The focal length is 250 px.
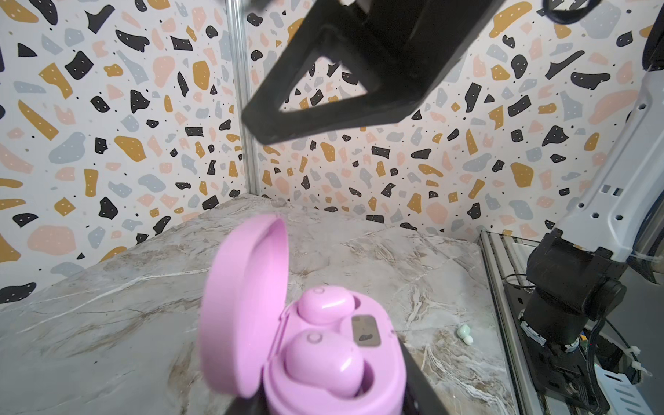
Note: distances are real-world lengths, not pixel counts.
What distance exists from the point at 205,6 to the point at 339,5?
0.703 metres

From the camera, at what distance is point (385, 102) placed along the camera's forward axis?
0.372ft

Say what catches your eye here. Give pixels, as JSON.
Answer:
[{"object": "case lid", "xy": [245, 306]}]

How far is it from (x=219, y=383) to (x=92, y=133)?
607 millimetres

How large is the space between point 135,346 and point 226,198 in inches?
20.51

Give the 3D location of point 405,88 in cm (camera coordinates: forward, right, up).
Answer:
(11.8, 3.5, 5.2)

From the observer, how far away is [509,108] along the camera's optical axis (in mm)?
556

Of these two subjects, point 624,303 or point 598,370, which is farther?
point 624,303

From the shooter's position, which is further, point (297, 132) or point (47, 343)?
point (47, 343)

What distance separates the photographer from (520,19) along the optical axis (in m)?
0.509

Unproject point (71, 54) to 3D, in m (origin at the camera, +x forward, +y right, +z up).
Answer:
(0.424, -0.438, 0.241)

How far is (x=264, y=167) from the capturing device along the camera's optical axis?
0.860m

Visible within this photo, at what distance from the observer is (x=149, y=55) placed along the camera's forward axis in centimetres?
53.1

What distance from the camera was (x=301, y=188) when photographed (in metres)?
0.832

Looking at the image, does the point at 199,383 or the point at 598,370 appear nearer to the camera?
the point at 199,383

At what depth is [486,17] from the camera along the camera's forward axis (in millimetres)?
83

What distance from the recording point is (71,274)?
18.39 inches

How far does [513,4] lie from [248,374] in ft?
2.386
